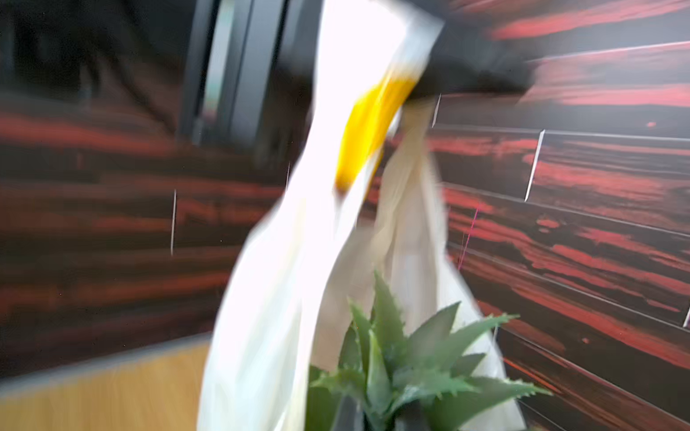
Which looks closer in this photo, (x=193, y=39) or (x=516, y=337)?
(x=193, y=39)

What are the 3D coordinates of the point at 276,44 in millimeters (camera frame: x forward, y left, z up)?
(91, 20, 47)

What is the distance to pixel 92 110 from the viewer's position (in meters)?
0.511

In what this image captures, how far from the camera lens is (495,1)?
0.543 m

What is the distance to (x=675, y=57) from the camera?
1.184 ft

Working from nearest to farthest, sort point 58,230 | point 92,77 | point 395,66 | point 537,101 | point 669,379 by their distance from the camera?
point 395,66, point 92,77, point 669,379, point 537,101, point 58,230

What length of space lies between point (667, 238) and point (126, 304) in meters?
0.880

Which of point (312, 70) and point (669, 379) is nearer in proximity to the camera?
point (312, 70)

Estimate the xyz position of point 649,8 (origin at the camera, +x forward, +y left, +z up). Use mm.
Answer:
(381, -419, 266)

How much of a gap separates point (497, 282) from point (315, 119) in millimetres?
558

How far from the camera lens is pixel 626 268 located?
394 millimetres

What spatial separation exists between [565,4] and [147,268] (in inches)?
33.54

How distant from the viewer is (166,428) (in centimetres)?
43.2

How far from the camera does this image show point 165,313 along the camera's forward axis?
643mm

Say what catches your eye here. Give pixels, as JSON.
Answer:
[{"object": "crown leaves", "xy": [421, 363]}]

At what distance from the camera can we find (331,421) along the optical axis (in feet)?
0.279

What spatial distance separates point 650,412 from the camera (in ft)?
1.238

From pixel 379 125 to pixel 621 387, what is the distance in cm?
56.6
